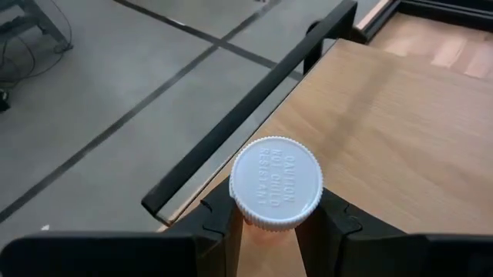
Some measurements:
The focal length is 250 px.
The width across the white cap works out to 0.028 metres.
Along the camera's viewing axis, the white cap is 0.072 metres out.
